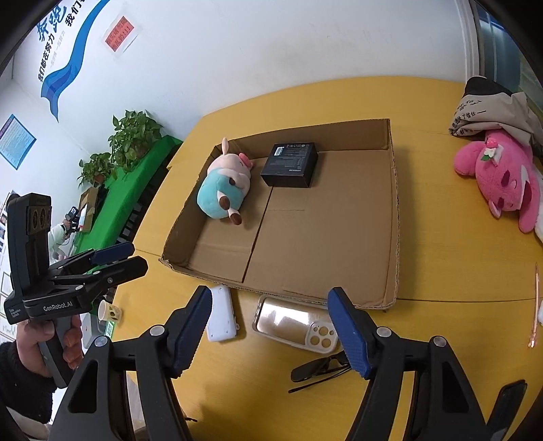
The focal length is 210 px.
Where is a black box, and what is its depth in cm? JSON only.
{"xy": [291, 163], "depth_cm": 40.3}
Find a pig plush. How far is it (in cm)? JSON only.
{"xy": [224, 183], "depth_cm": 39.9}
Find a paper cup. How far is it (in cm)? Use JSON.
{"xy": [110, 310], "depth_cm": 47.6}
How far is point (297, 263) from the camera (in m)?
0.350
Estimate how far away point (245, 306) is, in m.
0.358
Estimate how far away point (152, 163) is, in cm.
107.2
